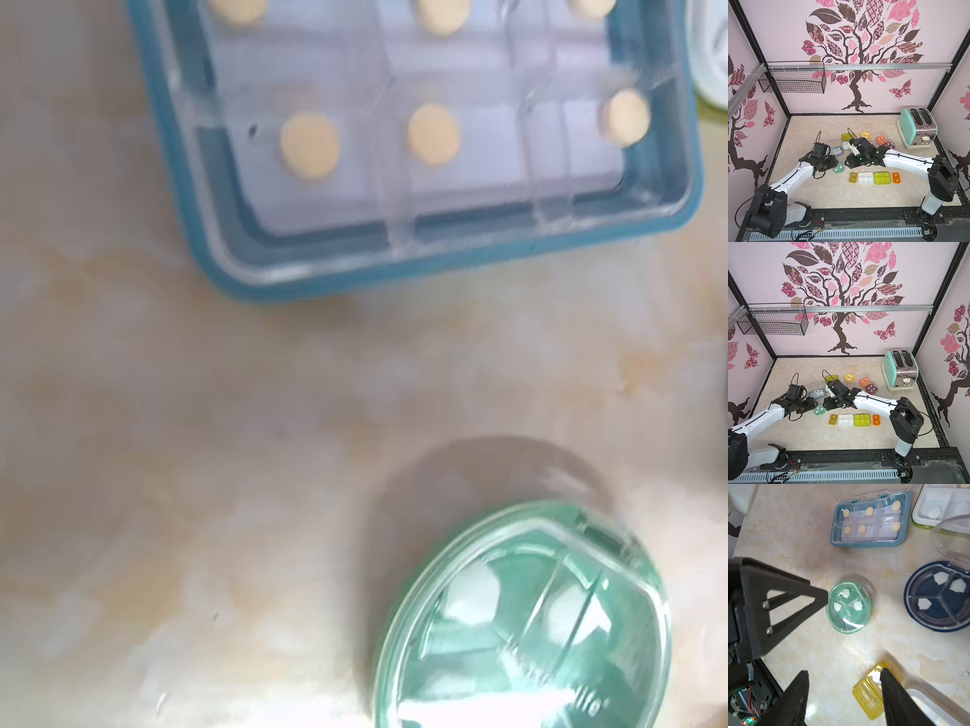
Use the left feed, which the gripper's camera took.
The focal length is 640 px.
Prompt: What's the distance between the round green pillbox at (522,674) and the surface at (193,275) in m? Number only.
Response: 0.106

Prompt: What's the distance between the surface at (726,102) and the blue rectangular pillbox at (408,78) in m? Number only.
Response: 0.082

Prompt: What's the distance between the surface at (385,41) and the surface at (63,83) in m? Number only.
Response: 0.057

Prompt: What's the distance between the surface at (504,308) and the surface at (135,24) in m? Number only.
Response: 0.083

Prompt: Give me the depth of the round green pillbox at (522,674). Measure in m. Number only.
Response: 0.139

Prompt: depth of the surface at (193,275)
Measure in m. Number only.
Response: 0.136

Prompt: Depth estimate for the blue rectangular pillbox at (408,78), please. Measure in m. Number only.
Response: 0.137

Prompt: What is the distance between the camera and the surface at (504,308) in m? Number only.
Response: 0.150

